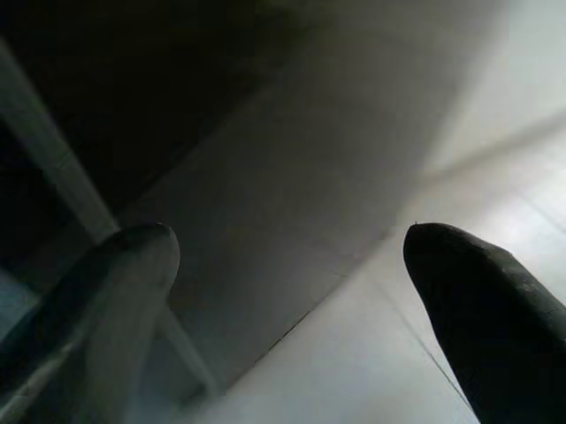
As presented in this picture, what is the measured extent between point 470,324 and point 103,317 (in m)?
0.07

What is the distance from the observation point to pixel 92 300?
6.2 cm

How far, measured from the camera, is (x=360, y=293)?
32.34 inches

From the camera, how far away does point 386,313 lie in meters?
0.80

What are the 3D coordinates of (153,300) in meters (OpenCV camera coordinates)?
(-0.031, 0.022, 0.085)

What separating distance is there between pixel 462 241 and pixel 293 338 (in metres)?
0.73

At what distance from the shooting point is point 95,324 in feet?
0.20

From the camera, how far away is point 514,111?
35.49 inches

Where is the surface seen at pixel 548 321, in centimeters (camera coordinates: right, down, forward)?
(4.4, 1.9, 5.9)

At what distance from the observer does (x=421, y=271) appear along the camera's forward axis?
0.09m

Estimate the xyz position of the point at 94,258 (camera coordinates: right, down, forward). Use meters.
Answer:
(-0.039, 0.010, 0.073)

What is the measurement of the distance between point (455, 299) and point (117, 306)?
0.07 m

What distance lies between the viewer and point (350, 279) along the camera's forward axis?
0.83 metres

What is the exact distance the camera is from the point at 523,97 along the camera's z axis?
0.88 meters

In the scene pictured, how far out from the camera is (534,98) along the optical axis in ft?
2.98
